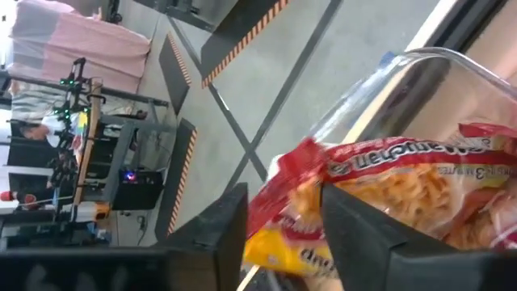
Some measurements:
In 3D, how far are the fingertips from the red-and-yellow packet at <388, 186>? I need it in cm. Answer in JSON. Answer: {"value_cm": 5.3}
